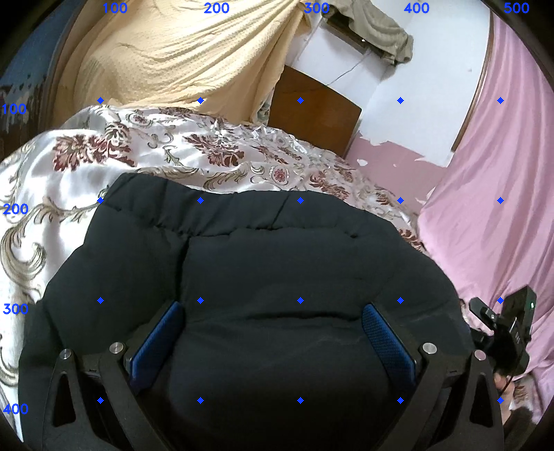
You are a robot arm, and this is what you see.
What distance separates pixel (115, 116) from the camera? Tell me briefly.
Roughly 27.2 centimetres from the viewpoint.
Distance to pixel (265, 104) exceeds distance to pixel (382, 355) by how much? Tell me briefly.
My estimate is 108.9 centimetres.
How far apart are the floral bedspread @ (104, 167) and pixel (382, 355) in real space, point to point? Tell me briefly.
Close to 31.9 centimetres.
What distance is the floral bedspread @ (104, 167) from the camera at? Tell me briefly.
That's 19.0 centimetres.
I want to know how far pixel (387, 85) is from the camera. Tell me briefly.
Around 118.7 centimetres.
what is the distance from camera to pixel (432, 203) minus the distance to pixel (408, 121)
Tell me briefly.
About -33.8 centimetres.
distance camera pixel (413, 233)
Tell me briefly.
That's 63.0 centimetres.
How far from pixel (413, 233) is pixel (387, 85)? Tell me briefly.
They're about 140.7 centimetres apart.
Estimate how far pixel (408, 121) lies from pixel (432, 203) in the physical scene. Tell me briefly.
Somewhere around 75.0 centimetres.
